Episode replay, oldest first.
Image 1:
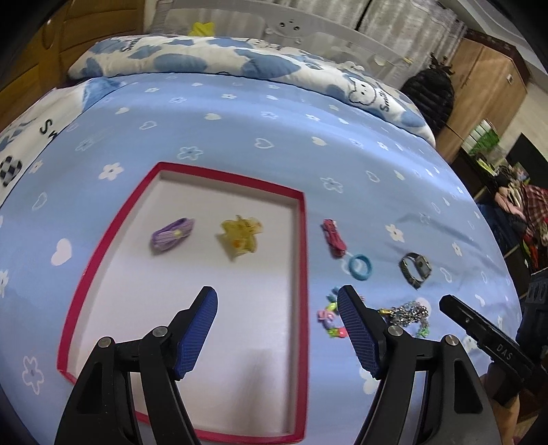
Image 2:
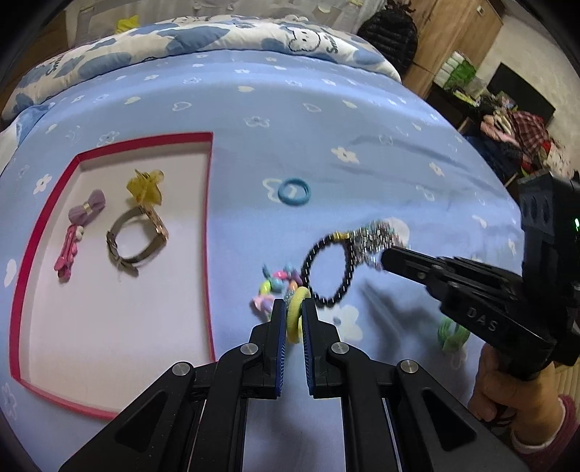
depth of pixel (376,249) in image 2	0.218 m.
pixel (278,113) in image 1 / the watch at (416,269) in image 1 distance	0.472 m.
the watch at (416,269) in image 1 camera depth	0.294 m.
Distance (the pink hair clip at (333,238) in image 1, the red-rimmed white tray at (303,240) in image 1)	0.059 m.
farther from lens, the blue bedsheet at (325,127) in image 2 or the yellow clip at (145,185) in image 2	The blue bedsheet.
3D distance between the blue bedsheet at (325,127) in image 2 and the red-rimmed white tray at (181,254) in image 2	0.306 m.
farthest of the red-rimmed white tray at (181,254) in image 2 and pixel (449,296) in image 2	The red-rimmed white tray at (181,254) in image 2.
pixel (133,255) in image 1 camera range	0.185 m.
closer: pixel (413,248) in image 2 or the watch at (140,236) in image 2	The watch at (140,236) in image 2.
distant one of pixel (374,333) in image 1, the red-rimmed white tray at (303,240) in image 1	The red-rimmed white tray at (303,240) in image 1.
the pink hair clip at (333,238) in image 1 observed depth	0.273 m.
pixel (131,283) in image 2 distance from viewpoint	0.143 m.
